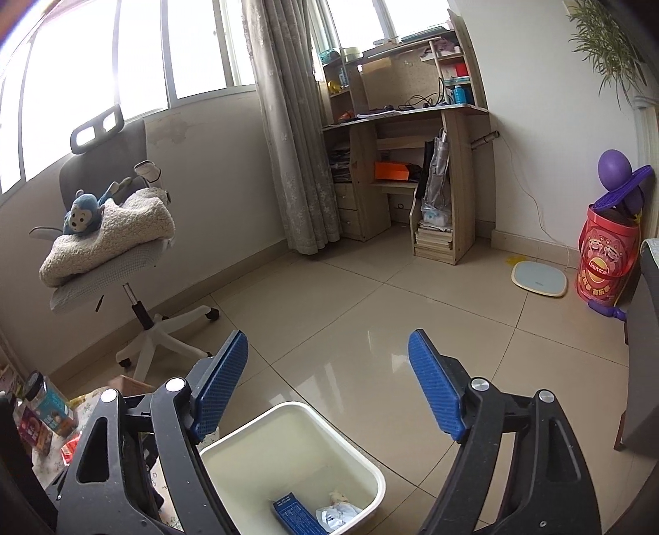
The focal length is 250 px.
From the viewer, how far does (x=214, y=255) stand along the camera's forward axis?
1.337 meters

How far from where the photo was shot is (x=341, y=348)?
809 mm

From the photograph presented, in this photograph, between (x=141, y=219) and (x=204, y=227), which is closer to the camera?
(x=141, y=219)

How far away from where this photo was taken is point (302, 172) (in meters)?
1.242

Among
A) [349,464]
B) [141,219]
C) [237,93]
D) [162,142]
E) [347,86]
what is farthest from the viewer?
[347,86]

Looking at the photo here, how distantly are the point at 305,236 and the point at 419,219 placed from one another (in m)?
0.604

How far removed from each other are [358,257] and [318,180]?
1.561 ft

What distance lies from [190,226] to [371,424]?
1246 millimetres

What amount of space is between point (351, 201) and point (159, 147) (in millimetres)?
1123

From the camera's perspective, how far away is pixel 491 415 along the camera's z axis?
2.18 inches

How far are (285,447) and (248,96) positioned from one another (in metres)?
1.630

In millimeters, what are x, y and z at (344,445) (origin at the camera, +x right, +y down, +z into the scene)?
(20, 235, 279)

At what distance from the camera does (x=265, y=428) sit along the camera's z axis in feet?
1.105

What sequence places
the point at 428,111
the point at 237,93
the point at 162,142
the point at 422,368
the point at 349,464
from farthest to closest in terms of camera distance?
the point at 237,93, the point at 162,142, the point at 428,111, the point at 349,464, the point at 422,368

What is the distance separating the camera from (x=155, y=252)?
0.610 metres

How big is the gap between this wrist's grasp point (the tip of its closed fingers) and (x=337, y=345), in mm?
734

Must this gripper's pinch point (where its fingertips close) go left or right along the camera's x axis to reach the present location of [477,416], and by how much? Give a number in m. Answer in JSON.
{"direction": "right", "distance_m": 0.043}

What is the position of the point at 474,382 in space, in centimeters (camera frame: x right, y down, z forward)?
(5.0, 3.9, 7.1)

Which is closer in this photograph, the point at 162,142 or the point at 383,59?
the point at 162,142

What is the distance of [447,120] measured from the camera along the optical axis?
2.604 ft

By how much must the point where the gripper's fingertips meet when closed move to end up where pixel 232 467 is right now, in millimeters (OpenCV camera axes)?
(-163, 296, 175)

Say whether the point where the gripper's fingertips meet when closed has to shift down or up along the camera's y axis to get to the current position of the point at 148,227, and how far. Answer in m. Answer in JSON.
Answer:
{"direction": "up", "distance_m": 0.148}

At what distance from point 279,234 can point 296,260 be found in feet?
0.731

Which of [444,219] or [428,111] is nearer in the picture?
[428,111]

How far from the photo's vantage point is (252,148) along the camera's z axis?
131.8 cm

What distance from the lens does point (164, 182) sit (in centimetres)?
105.5

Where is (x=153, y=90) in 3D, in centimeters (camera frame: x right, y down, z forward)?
(-94.8, -96.0, 85.5)
